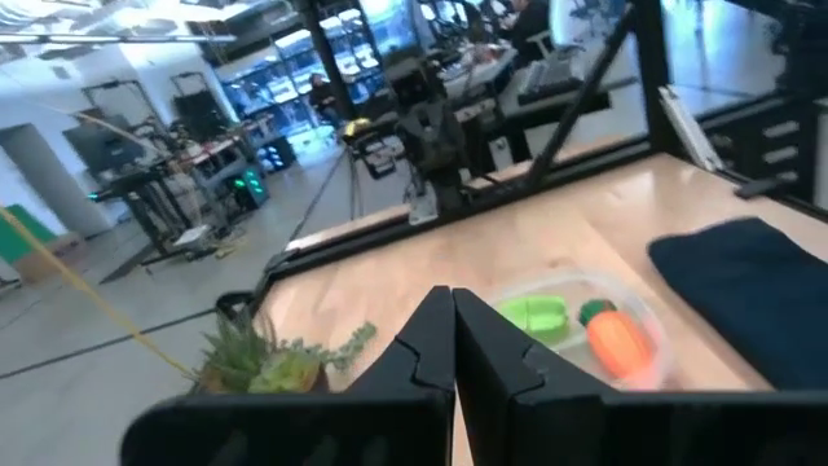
I'd like to know the width of the orange toy carrot at (619,343). Use centimeters. Answer: 4.2 centimeters
Guess how far the orange toy carrot at (619,343) is from the lens. Use centimeters. Answer: 33.8 centimeters
